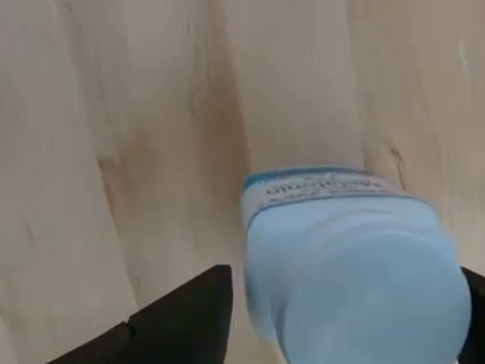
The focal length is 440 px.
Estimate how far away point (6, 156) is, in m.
0.141
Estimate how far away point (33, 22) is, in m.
0.134
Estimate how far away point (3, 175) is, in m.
0.143
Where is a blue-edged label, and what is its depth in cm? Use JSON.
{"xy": [274, 188], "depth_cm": 12.8}
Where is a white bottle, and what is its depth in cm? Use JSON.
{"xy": [360, 292], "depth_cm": 8.6}
